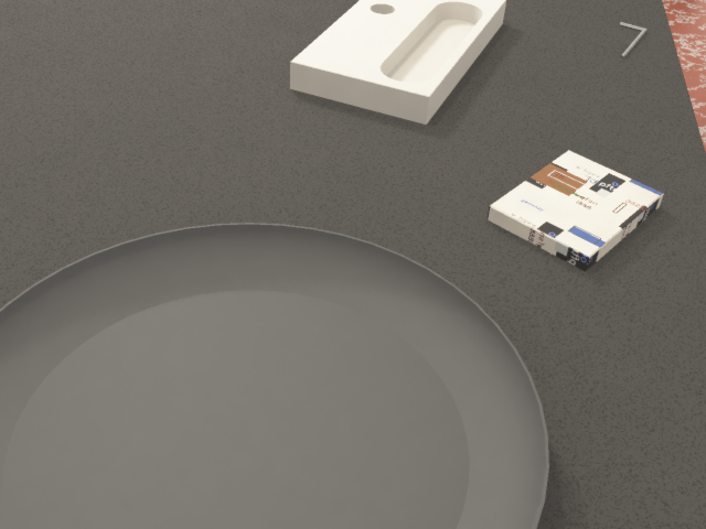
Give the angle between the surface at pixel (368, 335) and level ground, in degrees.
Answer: 0
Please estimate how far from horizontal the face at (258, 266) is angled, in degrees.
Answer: 25
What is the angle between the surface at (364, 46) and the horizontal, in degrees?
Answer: 0
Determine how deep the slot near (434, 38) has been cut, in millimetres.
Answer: 16
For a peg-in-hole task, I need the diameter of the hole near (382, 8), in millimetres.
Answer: 22
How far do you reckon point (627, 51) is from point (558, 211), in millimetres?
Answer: 275
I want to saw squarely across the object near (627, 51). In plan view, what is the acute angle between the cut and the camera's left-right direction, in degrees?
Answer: 29
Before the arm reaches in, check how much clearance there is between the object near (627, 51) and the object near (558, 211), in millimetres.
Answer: 189
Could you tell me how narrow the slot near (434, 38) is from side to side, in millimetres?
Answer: 42
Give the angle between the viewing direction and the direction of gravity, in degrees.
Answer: 50
